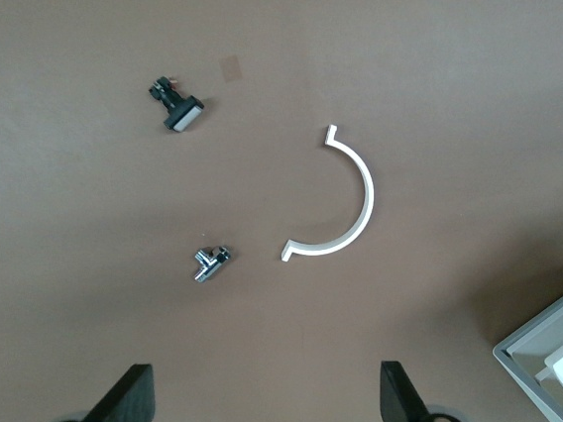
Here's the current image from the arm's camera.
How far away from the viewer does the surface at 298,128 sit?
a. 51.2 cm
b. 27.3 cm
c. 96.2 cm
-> a
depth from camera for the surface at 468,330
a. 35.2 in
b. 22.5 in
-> b
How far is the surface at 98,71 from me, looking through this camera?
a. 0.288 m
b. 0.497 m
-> b
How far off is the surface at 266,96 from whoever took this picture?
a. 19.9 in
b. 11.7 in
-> a
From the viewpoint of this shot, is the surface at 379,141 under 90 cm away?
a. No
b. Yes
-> b
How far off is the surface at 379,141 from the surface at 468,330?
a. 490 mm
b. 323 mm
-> b
